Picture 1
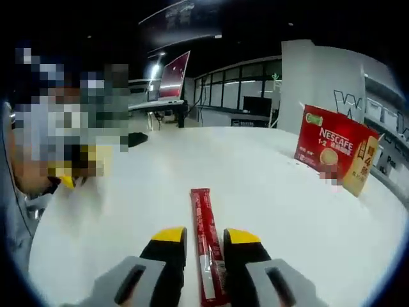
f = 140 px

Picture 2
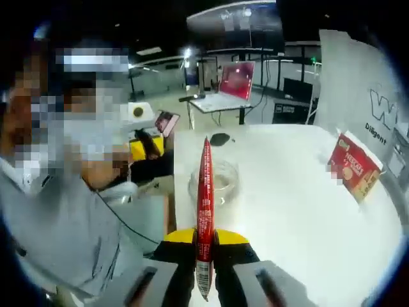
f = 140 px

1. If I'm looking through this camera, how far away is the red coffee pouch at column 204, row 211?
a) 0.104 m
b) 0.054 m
a
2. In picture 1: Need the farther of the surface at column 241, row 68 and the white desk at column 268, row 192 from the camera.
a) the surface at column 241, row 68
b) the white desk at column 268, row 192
a
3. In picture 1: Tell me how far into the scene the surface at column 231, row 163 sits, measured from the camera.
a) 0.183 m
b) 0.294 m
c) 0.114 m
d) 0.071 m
b
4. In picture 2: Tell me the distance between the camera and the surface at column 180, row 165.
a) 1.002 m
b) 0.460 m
b
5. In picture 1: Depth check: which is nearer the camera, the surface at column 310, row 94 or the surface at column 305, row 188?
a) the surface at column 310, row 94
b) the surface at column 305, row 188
b
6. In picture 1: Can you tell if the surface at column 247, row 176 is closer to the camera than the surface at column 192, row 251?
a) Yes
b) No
b
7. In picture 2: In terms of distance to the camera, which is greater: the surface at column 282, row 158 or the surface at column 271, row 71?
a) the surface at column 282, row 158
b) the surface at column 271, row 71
b
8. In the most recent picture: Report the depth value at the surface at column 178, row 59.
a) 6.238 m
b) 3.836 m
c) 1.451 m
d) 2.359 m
b
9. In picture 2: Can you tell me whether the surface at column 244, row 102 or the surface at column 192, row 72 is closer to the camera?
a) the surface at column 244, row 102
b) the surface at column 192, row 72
a
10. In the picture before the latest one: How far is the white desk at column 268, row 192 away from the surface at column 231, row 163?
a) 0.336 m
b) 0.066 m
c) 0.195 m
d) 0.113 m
d
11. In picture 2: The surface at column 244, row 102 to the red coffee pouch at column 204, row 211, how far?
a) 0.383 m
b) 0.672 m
b
